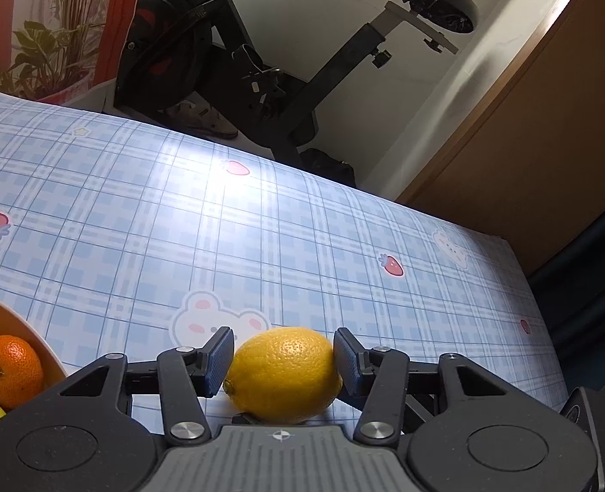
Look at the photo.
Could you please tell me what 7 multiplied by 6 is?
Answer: It is 42.
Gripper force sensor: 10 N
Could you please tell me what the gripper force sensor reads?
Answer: The gripper force sensor reads 10 N.
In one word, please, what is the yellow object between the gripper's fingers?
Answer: Lemon
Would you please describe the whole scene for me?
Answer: A black gripper holds a yellow fruit above a table with a blue and white plaid covering decorated with small strawberries and a cartoon animal. Part of a bowl with an orange fruit is visible at the left edge. Behind the table are a dark exercise machine, a leafy plant and a brown wooden panel.
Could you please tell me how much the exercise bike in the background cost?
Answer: I'm sorry, but the photo doesn't show what it cost.
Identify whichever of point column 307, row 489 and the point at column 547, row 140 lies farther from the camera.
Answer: The point at column 547, row 140.
